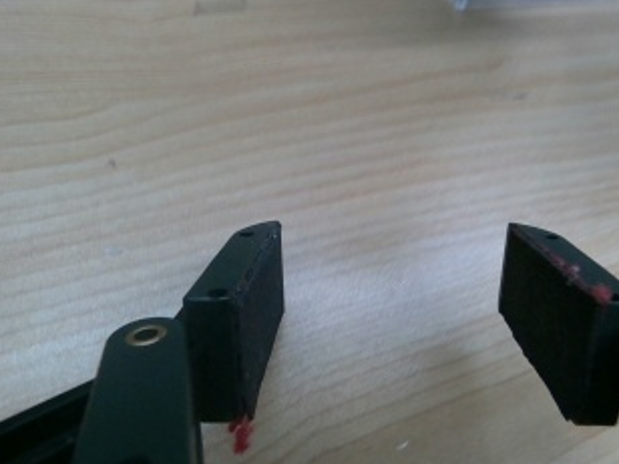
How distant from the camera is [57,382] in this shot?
0.331ft

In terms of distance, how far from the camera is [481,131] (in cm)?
15.9

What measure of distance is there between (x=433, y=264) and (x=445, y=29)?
12.9cm

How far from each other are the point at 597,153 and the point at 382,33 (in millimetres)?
103

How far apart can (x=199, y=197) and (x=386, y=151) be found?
64 mm

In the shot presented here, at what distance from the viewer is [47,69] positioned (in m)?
0.156

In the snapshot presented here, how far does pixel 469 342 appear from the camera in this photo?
0.113 meters

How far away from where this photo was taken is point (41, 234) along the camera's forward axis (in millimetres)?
121

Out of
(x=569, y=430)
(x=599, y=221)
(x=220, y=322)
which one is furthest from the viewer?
(x=599, y=221)

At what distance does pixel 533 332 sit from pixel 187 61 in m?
0.148

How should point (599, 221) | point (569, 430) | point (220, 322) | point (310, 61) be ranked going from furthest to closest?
point (310, 61), point (599, 221), point (569, 430), point (220, 322)

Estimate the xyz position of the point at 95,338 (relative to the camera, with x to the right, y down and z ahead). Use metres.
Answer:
(-0.050, 0.025, 0.107)

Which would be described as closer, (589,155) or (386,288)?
(386,288)

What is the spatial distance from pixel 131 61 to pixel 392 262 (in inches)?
4.67

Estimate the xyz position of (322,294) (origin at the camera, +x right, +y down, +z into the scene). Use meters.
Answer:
(0.004, 0.017, 0.117)

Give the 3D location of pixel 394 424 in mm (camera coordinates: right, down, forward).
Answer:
(20, 46, 100)

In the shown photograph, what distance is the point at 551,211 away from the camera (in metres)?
0.141

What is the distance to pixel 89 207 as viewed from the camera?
0.415ft

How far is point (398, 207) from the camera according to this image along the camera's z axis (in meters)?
0.136

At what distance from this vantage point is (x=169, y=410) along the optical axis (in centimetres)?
5.3

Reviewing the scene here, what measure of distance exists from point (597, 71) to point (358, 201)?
148mm

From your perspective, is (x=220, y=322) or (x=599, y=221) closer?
(x=220, y=322)
